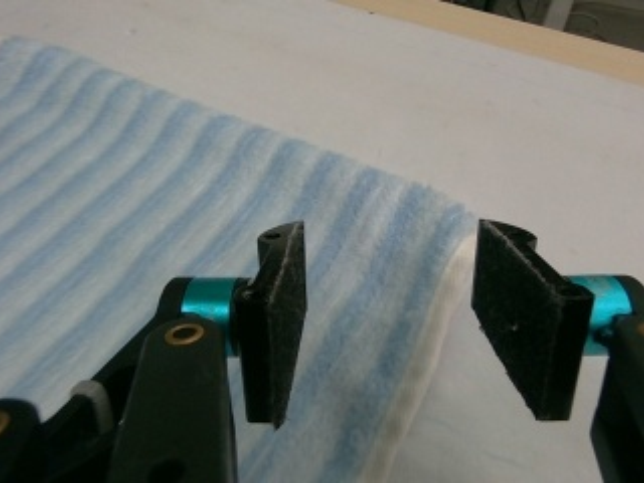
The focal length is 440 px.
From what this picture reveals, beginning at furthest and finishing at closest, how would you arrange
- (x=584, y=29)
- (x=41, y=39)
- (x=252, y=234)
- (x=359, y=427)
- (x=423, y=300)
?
(x=584, y=29) → (x=41, y=39) → (x=252, y=234) → (x=423, y=300) → (x=359, y=427)

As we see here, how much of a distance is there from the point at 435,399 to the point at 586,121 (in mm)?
154

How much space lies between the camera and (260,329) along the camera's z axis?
76 mm

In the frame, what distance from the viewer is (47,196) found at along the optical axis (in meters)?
0.191

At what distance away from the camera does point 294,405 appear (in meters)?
0.132

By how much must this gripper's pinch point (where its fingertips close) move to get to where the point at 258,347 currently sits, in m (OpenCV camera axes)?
(-0.026, 0.012, -0.036)

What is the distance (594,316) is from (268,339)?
5.4 centimetres

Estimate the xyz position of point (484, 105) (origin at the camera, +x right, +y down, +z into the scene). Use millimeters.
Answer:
(79, -66, 209)

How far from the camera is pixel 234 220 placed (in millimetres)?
176

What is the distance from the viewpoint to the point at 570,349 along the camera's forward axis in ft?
0.218

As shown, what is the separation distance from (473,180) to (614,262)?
0.061 metres

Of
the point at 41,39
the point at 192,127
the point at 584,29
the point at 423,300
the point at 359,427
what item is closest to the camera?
the point at 359,427

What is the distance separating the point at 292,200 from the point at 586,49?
0.648ft

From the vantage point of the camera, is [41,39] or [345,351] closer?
[345,351]

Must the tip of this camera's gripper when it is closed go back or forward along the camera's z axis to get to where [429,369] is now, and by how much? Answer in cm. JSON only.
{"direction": "forward", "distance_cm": 2.4}

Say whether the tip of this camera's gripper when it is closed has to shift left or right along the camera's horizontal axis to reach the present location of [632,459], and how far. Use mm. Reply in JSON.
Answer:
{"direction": "right", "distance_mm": 29}

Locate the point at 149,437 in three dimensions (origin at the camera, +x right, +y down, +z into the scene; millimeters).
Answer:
(-19, 22, 50)

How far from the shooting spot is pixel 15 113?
227mm

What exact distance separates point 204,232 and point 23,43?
0.655ft

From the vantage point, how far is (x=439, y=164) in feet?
0.616

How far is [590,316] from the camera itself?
6.6cm

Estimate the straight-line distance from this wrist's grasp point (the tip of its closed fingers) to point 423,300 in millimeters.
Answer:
45

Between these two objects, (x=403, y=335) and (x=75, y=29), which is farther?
(x=75, y=29)

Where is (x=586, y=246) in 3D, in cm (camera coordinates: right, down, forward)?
(9.9, 0.2, 15.8)

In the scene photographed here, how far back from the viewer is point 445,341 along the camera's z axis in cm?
14.0

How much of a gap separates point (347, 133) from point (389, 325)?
0.097 metres
